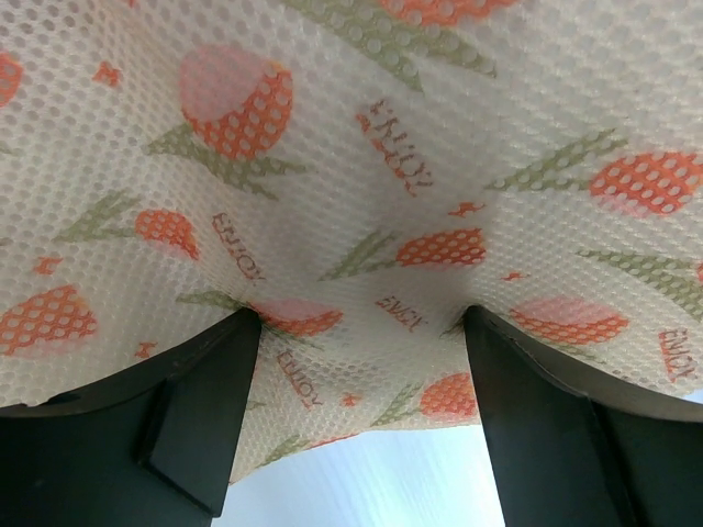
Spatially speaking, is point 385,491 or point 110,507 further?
point 385,491

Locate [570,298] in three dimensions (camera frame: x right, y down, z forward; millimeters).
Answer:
(67, 11, 129)

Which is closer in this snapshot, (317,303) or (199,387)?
(199,387)

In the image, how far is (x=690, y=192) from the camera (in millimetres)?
112

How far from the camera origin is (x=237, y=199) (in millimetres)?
115

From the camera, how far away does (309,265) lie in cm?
12.4

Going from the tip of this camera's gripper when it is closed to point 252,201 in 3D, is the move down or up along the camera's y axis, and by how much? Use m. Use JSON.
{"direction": "up", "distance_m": 0.035}

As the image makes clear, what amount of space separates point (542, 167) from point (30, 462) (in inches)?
4.52

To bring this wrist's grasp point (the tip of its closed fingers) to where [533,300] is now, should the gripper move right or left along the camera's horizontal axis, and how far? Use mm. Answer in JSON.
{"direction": "right", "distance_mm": 56}

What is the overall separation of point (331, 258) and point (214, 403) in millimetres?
48

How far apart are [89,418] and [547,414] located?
3.13 inches

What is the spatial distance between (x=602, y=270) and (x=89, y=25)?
14.8 centimetres

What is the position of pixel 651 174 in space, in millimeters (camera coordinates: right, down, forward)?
(79, -23, 110)

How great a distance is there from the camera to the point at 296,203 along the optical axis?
0.112m

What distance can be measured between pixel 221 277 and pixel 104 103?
0.056 metres

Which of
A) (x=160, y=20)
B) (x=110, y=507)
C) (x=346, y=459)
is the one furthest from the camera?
(x=346, y=459)

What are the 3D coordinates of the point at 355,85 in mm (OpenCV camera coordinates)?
(2, -40, 97)

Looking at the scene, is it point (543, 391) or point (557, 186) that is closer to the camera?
point (543, 391)

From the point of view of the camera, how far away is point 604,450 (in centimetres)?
6.3

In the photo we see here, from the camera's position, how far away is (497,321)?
0.126 m

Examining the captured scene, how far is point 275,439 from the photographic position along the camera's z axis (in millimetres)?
158

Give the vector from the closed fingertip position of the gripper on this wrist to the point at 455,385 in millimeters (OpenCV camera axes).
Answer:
(37, 25, 2)

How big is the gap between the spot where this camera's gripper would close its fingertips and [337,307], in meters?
0.017

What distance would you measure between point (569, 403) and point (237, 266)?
9.2 cm

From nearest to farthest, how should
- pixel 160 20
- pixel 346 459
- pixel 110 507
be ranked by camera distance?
pixel 110 507 → pixel 160 20 → pixel 346 459

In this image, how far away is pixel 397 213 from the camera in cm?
11.5

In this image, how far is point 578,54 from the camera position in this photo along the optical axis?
9.5 cm
